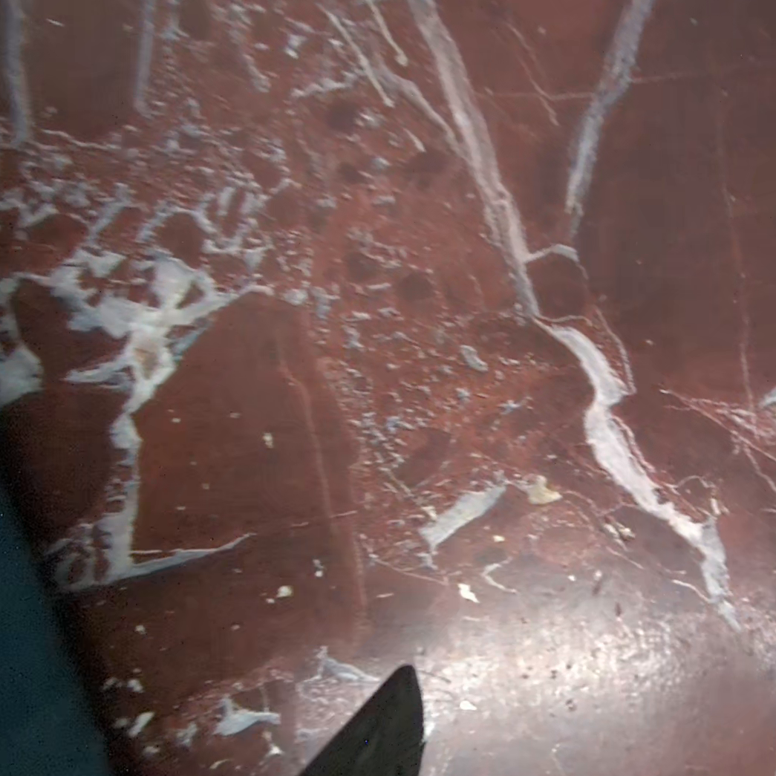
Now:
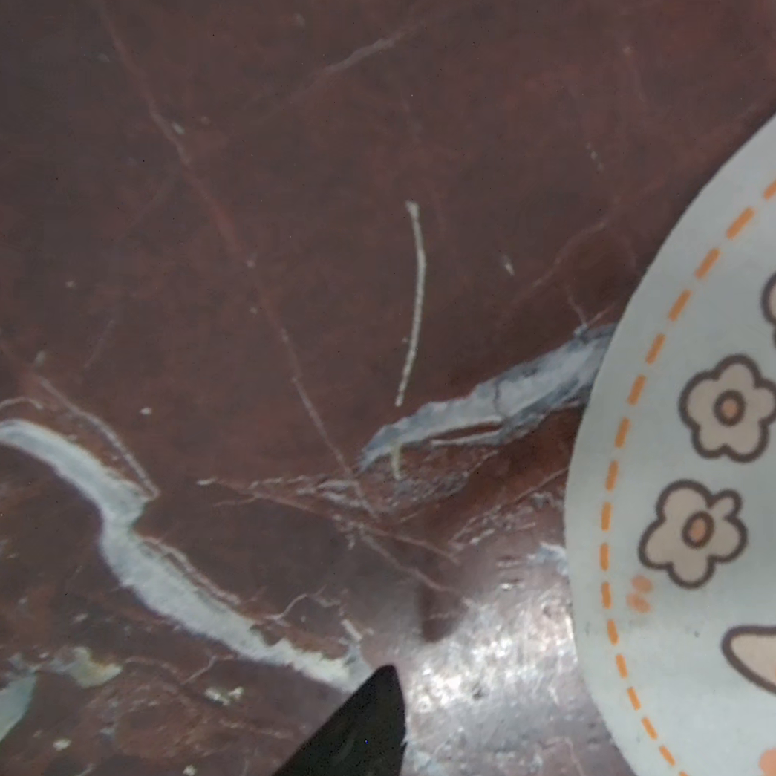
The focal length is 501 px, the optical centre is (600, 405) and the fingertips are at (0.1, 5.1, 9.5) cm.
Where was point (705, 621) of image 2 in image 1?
out of view
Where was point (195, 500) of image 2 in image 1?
[654, 400]
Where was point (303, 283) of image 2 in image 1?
[768, 294]
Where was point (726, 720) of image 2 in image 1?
out of view
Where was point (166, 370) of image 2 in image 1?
[670, 321]
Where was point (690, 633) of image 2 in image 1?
out of view
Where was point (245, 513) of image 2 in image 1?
[680, 416]
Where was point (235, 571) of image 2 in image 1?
[659, 450]
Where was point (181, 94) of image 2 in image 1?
[741, 183]
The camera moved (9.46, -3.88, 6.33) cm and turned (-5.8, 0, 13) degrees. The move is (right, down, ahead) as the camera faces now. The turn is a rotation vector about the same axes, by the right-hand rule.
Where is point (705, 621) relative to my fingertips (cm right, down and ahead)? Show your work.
In image 1: out of view, so can't triangulate
Depth by eye ≈ 10.4 cm
Right of the camera ≈ 2.2 cm
Down from the camera ≈ 4.2 cm
From the fingertips = (right, down, depth) - fingertips = (2.2, 4.2, 10.4) - (0.1, 5.1, 9.5) = (2.1, -0.9, 0.9) cm
Would closing now pinch that exact spot? maybe
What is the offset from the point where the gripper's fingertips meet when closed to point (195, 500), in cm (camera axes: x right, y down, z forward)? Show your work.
In image 1: (654, 400)
Lens distortion: small
With the camera's turn undone = (654, 400) rotated by (5.8, 0, -13) degrees = (646, 337)
Disparity in x = 646 - 195 = 451 px
Pixels from centre = 646 - 600 = 46 px
Depth = (focal length · move right - pixels from centre · move ahead) / disparity = (501 · 9.46 - 46 · 6.33) / 451 = (4739.46 - 291.18) / 451 = 4448.28 / 451 = 9.9 cm
Right of the camera ≈ -8.0 cm
Down from the camera ≈ 1.7 cm
From the fingertips = (right, down, depth) - fingertips = (-8.0, 1.7, 9.9) - (0.1, 5.1, 9.5) = (-8.1, -3.4, 0.4) cm
Would closing now pinch that exact spot? no
